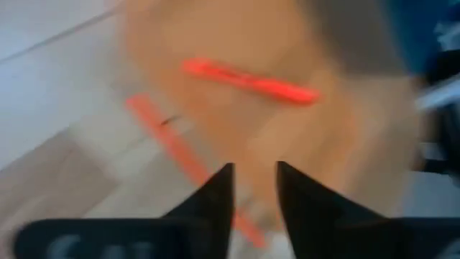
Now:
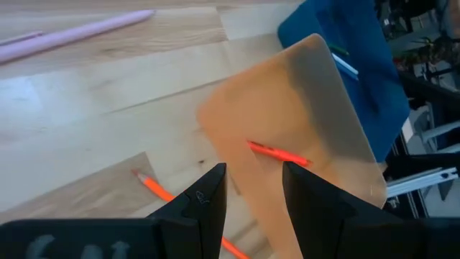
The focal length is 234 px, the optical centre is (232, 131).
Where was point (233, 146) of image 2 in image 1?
[210, 90]
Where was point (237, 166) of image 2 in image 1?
[222, 116]
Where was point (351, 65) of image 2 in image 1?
out of view
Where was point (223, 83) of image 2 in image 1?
out of view
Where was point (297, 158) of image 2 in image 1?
[304, 88]
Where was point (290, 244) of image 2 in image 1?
hidden
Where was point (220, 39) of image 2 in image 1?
out of view
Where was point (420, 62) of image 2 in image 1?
out of view
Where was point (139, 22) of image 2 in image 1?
out of view
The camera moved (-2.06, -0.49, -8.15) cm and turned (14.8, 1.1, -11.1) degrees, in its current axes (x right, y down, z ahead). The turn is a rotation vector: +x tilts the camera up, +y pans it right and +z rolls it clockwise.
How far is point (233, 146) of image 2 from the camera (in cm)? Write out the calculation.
Same point in image 1: (210, 90)
Lens distortion: small
Without the rotation = (210, 90) rotated by (-14.8, -1.1, 11.1) degrees = (208, 147)
Shift in x = 208 − 233 = -25 px
Pixels from centre = 208 − 232 = -24 px
Depth = (focal length × move right − pixels from centre × move ahead) / shift = (234 × (-2.06) − (-24) × (-8.15)) / (-25) = (-482.04 − 195.6) / (-25) = -677.64 / (-25) = 27.1 cm
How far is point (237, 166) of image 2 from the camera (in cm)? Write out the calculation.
Same point in image 1: (222, 116)
Lens distortion: small
Without the rotation = (222, 116) rotated by (-14.8, -1.1, 11.1) degrees = (214, 175)
Shift in x = 214 − 237 = -23 px
Pixels from centre = 214 − 232 = -18 px
Depth = (focal length × move right − pixels from centre × move ahead) / shift = (234 × (-2.06) − (-18) × (-8.15)) / (-23) = (-482.04 − 146.7) / (-23) = -628.74 / (-23) = 27.3 cm
